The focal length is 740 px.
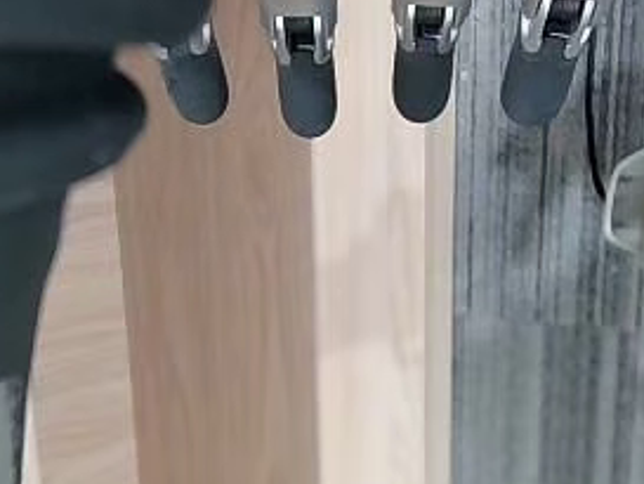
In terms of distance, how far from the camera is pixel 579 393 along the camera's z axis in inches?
26.20

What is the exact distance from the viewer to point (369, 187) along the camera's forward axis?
0.653m

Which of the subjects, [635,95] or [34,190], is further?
[635,95]

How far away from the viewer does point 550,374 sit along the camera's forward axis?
674 millimetres

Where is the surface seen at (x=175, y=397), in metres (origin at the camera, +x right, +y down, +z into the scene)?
(-0.152, 0.163, 0.763)

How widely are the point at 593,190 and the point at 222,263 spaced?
339 mm

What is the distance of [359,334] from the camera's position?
0.671 meters

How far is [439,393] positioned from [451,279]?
107 millimetres

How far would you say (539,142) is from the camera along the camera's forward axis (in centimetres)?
65.8

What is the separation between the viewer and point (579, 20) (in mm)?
162

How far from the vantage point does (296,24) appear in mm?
150

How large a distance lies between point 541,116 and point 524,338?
1.713 feet

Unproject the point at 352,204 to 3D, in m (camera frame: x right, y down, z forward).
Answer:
(0.028, -0.034, 0.660)

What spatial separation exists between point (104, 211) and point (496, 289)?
0.391 m

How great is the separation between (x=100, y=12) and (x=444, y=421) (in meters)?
0.688

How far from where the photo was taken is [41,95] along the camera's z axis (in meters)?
0.049

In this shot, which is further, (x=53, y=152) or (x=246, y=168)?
(x=246, y=168)

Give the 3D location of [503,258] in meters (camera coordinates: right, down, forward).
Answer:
(0.165, 0.015, 0.682)

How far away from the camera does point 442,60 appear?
0.598 feet

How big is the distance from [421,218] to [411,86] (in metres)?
0.452
